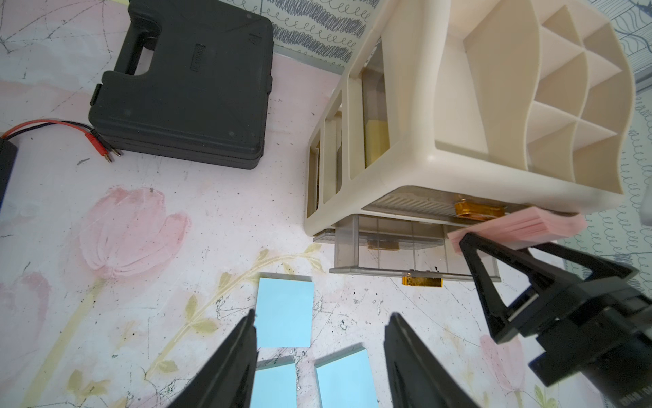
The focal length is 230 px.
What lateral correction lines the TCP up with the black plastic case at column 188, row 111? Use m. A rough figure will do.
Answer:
left by 0.16
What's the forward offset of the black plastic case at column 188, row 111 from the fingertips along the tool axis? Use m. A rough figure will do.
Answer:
0.23
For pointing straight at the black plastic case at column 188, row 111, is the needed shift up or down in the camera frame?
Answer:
up
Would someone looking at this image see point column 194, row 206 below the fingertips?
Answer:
no
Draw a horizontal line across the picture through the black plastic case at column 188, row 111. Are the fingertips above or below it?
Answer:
below
